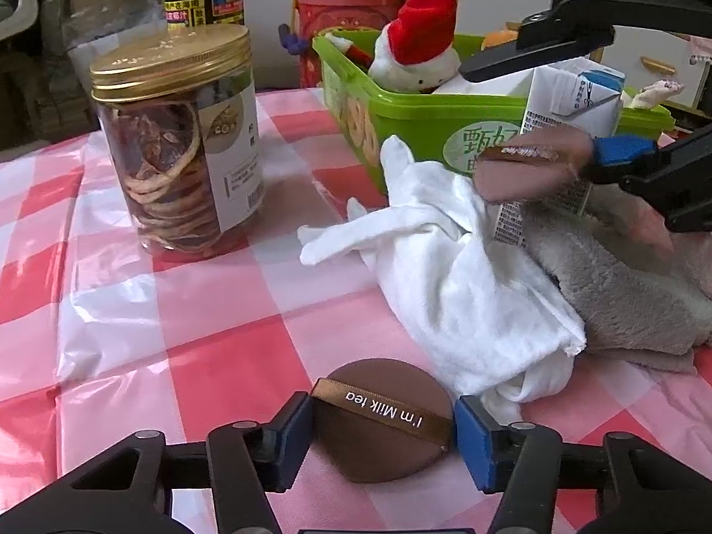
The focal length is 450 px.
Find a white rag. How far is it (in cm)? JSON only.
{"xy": [502, 338], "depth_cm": 15.2}
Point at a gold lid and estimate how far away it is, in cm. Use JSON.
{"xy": [173, 62], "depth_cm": 14.8}
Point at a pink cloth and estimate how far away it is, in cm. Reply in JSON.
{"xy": [53, 343], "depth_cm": 17.1}
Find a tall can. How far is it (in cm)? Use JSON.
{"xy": [206, 5], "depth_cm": 20.5}
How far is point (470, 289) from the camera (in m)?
0.153
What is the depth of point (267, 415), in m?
0.160
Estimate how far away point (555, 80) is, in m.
0.163
